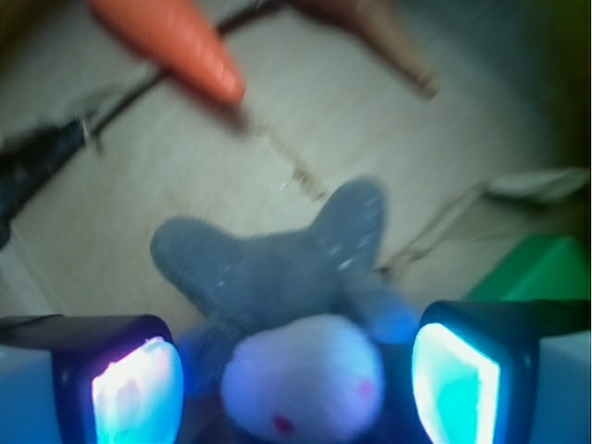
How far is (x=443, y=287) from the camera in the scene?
3.52 inches

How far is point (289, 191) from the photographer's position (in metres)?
0.099

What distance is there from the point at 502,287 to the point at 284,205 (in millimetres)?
67

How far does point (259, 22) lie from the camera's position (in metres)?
0.110

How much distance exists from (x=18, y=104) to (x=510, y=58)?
0.597 feet

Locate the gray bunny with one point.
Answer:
(296,305)

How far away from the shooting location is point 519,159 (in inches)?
3.82

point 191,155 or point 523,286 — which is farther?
point 191,155

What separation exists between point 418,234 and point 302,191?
0.128 feet

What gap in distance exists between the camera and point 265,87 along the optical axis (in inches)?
4.17

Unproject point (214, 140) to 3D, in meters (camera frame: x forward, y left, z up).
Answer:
(0.103, 0.023, 0.029)

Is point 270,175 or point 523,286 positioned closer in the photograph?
point 523,286

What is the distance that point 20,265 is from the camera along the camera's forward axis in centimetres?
10.1

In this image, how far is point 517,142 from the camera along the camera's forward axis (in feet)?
0.321

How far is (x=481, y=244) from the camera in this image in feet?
0.288

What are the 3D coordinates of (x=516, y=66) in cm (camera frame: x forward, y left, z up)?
(9.7, -8.1, 5.6)

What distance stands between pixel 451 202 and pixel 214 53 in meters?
0.086
